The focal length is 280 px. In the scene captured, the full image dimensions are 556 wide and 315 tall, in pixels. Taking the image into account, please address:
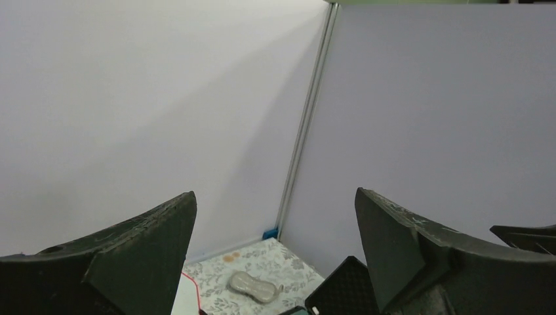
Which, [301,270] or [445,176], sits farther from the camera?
[301,270]

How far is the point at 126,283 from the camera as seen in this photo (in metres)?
0.082

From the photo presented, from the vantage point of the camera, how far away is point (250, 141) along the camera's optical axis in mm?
968

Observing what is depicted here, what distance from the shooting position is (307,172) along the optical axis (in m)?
1.144

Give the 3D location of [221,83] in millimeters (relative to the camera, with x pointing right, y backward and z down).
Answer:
(-164, -805, -221)

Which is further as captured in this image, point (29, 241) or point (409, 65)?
point (409, 65)

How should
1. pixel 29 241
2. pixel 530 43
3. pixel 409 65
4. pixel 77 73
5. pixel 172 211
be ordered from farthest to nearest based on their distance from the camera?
pixel 409 65 → pixel 530 43 → pixel 29 241 → pixel 77 73 → pixel 172 211

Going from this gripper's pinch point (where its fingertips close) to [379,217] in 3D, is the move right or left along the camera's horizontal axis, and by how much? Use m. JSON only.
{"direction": "right", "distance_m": 0.043}

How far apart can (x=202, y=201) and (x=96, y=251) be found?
0.878 meters

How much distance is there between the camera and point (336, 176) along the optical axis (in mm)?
1055

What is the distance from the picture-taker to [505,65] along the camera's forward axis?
70.5 centimetres

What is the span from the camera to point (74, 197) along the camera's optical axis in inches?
25.25

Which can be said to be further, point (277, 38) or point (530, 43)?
point (277, 38)

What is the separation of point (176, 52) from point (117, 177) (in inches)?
13.36

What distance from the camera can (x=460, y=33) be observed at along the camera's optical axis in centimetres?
76.6

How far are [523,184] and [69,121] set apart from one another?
1.064 meters

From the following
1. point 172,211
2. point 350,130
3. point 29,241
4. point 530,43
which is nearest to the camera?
point 172,211

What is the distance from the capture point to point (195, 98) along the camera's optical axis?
2.511 feet

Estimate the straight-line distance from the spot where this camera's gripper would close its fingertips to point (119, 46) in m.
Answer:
0.620

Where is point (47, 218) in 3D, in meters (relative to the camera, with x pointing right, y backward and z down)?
(-0.515, -0.619, 0.130)

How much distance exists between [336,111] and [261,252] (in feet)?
1.999

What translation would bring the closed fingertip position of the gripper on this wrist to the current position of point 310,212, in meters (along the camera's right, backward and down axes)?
(0.128, -0.995, 0.191)

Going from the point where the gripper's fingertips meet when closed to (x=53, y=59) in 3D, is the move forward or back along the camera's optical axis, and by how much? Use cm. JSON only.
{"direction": "forward", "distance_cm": 38.0}

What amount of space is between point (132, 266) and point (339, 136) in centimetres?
99.5

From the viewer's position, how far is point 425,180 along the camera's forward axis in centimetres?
84.7

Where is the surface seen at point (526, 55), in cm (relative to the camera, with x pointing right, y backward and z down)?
(60.1, -67.8, -25.5)

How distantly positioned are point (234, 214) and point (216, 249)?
0.145m
